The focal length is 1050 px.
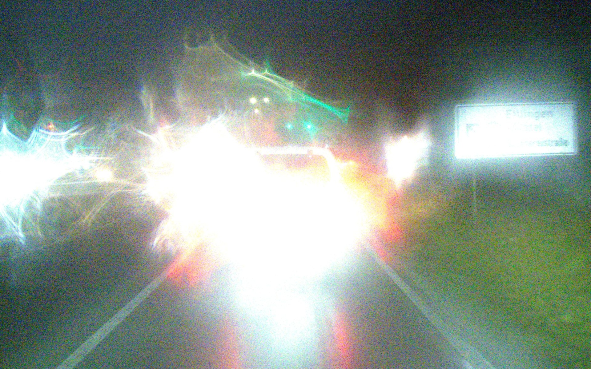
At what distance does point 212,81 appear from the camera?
1379 centimetres

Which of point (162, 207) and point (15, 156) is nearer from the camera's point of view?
point (162, 207)

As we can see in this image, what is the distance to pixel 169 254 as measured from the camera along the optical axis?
1373 centimetres

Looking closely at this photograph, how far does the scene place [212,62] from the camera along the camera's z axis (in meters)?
13.8

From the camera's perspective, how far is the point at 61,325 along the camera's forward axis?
987cm

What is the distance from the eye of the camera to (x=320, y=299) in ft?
45.1

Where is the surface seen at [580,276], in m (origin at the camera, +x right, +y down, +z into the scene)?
(3.14, 1.04, 11.53)

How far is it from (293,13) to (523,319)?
230 inches

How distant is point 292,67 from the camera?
1383 cm

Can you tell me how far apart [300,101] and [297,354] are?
10.8 feet

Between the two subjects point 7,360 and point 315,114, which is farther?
point 315,114

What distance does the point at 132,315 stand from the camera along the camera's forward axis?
11166 mm

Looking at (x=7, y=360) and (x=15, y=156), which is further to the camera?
(x=15, y=156)

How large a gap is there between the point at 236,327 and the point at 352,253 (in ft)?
5.85

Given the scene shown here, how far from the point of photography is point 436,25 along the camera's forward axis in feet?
56.8

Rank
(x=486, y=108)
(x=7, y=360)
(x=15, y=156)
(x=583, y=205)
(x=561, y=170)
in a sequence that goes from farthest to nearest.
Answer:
(x=15, y=156)
(x=561, y=170)
(x=486, y=108)
(x=583, y=205)
(x=7, y=360)

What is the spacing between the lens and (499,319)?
973 cm

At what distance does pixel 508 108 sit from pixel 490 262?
13.4ft

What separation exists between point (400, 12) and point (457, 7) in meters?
0.93

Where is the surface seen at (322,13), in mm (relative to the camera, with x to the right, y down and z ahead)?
(377, -2141, 13541)

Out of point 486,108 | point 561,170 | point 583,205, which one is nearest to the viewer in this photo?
point 583,205

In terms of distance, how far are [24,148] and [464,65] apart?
162 ft

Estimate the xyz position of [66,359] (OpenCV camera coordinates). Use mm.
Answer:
(-1743, 1367, 8116)
